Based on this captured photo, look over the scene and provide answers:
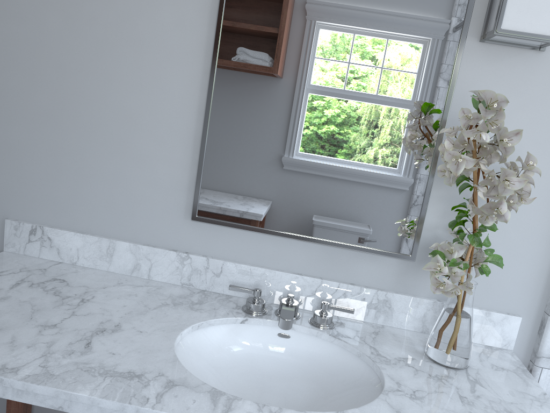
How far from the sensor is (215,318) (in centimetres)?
134

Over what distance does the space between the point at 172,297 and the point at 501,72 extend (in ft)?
3.76

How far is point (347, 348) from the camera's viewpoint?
1.33m

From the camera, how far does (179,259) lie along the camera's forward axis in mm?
1515

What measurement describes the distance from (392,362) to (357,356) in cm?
9

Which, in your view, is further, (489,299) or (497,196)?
(489,299)

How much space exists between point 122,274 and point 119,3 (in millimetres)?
833

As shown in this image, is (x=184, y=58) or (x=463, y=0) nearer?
(x=463, y=0)

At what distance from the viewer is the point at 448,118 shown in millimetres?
1369

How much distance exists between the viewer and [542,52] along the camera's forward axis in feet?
4.30

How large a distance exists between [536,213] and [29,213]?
158 centimetres

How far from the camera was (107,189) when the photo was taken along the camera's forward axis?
1519 mm

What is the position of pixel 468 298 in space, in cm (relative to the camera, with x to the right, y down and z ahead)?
(51, 24, 126)

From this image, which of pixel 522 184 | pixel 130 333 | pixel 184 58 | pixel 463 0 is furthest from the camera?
pixel 184 58

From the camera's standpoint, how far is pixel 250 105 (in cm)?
140

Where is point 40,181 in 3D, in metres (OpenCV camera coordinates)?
(-0.76, -0.08, 1.54)

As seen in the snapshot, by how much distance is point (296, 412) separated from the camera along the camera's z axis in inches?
38.6

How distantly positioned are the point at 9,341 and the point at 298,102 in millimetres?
950

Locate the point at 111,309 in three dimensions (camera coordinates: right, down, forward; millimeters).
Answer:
(-445, 280, 1295)

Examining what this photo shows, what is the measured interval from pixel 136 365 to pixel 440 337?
79 centimetres

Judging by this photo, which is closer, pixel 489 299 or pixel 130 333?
pixel 130 333

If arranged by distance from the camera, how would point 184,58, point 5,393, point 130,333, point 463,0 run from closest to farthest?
point 5,393 → point 130,333 → point 463,0 → point 184,58

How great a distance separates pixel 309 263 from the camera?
1492 millimetres
